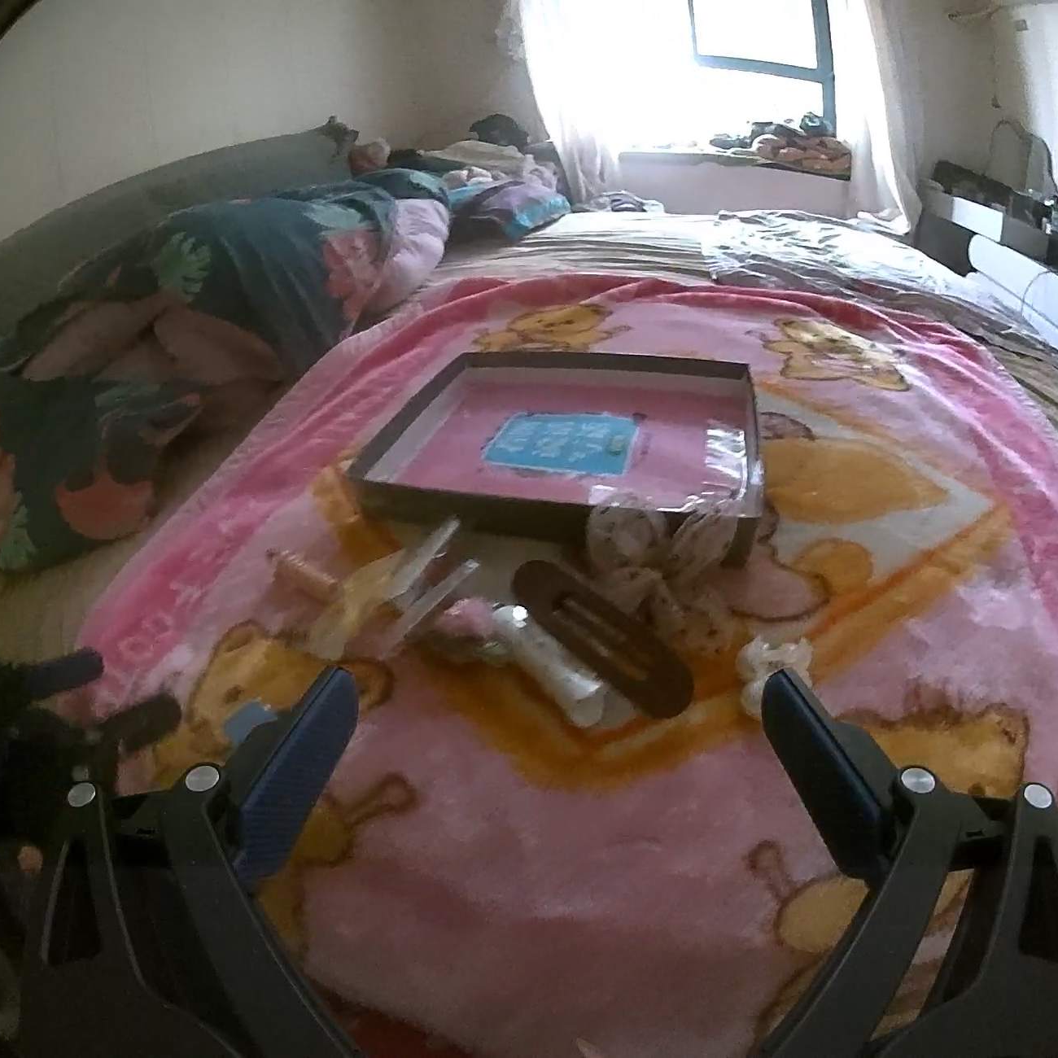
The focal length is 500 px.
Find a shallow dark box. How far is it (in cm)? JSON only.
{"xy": [532, 509], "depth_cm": 31.9}
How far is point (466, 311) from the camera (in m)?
0.697
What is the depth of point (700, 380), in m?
0.451
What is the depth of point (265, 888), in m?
0.181
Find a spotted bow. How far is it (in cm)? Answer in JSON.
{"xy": [646, 562], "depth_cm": 27.8}
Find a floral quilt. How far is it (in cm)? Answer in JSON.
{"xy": [182, 326], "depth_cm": 50.0}
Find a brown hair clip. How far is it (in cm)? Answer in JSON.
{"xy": [605, 644], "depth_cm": 23.2}
